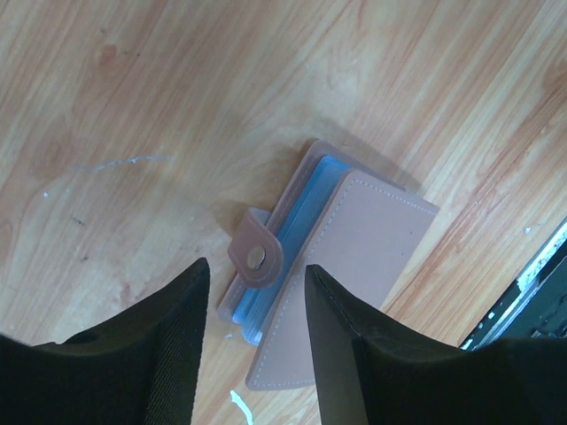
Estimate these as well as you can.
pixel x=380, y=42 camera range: 0.174 meters
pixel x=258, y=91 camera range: 0.166 meters
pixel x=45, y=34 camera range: 0.137 meters
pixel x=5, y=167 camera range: 0.148 meters
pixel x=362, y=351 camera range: 0.067 meters
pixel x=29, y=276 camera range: 0.165 meters
